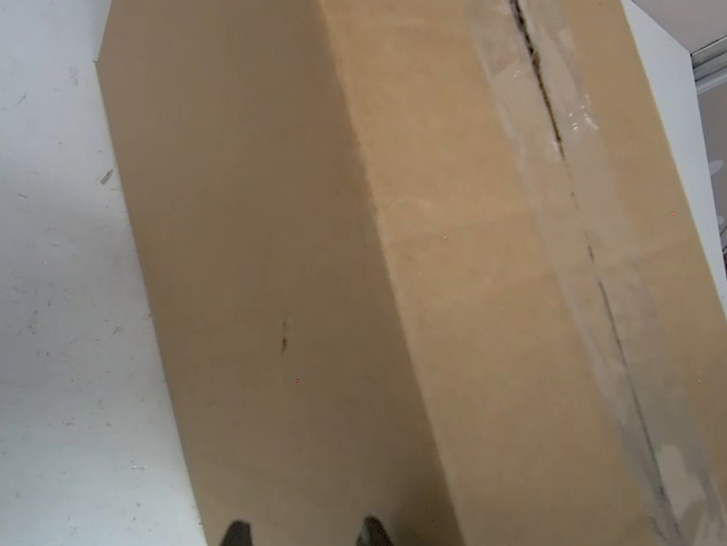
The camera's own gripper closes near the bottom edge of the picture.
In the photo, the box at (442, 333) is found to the right of the gripper.
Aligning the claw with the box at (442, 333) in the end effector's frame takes 0.027 m to the right and 0.038 m up.
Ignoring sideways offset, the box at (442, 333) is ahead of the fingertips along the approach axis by 0.012 m.
